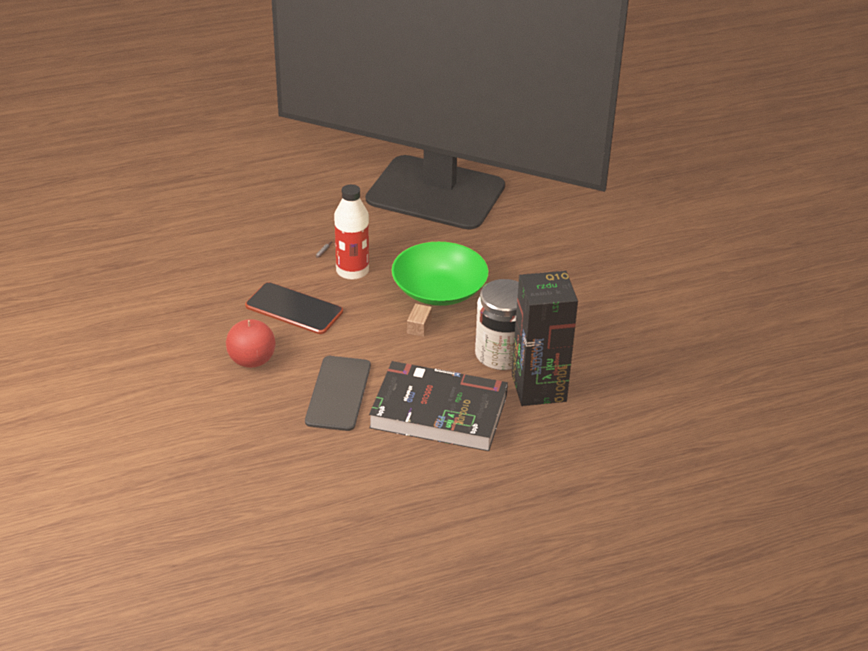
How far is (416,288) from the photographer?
227.8 cm

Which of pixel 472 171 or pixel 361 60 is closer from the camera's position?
pixel 361 60

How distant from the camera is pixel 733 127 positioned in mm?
2691

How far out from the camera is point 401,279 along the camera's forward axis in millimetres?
2270

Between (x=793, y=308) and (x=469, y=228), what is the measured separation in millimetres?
563

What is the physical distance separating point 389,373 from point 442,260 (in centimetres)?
31.0

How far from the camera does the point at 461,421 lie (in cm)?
200.3

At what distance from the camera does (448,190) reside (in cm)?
248.8

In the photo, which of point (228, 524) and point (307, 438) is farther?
point (307, 438)

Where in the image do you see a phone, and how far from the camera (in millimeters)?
[338, 393], 2072 millimeters

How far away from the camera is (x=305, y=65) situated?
2430mm

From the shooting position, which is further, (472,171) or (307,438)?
(472,171)

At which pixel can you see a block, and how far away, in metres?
(419, 320), 2.179 metres

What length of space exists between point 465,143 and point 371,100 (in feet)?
0.60

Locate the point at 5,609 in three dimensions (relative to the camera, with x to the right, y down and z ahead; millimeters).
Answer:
(-545, 361, 1762)

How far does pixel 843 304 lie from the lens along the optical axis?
227.4 centimetres

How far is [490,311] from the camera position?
81.37 inches

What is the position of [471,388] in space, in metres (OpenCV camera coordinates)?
(0.055, 0.093, 2.059)

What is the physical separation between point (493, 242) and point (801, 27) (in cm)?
106.3
